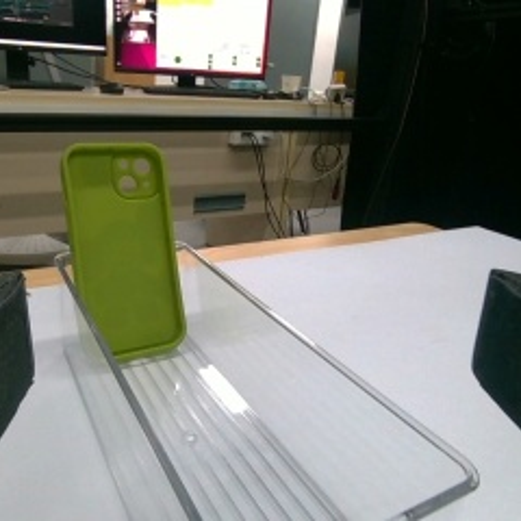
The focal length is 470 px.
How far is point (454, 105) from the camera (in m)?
1.527
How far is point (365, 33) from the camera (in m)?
1.470
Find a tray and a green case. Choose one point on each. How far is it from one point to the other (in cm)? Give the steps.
Tray: at (246, 430), depth ≈ 27.9 cm
Green case: at (113, 176), depth ≈ 34.1 cm
Difference in the image plane ≈ 18.5 cm
Depth difference = 34.1 − 27.9 = 6.2 cm
Distance = √(difference in the image plane² + depth difference²) = √(18.5² + 6.2²) = 19.5 cm
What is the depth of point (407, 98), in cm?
147.9
